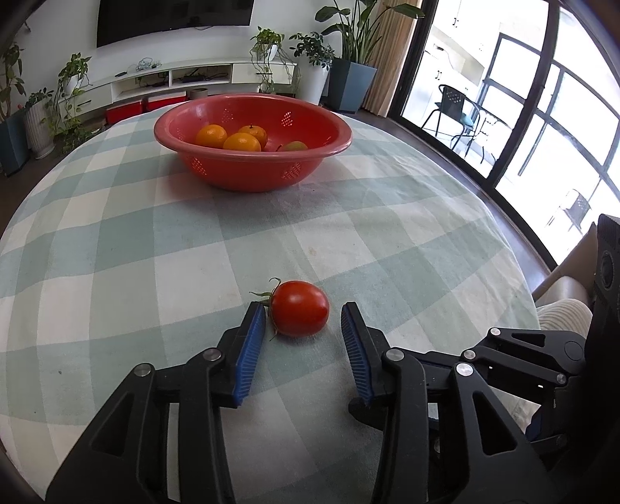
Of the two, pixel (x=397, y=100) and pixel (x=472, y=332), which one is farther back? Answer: pixel (x=397, y=100)
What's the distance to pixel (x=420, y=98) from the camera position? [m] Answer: 2.1 m
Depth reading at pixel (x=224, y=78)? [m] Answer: 1.5 m
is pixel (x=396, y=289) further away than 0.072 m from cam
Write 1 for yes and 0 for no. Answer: 1
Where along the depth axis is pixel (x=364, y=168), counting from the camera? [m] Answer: 0.3 m
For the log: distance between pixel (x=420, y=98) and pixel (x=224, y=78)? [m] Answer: 2.1 m
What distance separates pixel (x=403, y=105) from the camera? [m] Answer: 2.1 m
